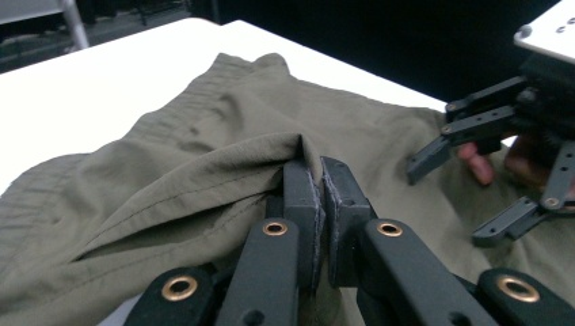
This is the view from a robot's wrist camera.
The camera sees the surface at x=547, y=84 at a depth of 19.5 cm.
Of the surface at x=555, y=27 and the garment at x=205, y=169, the one in front from the camera's view is the garment at x=205, y=169.
The nearer to the camera, of the surface at x=130, y=207 and the surface at x=360, y=281, is the surface at x=360, y=281.
The photo places the surface at x=448, y=141 at a depth of 23.1 cm.
